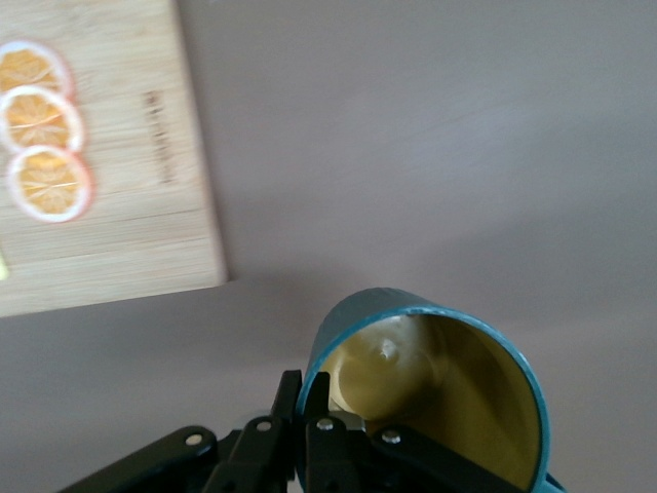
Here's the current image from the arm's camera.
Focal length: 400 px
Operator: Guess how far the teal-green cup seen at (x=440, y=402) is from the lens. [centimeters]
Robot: 19.9
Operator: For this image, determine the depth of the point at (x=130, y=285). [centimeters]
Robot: 31.5
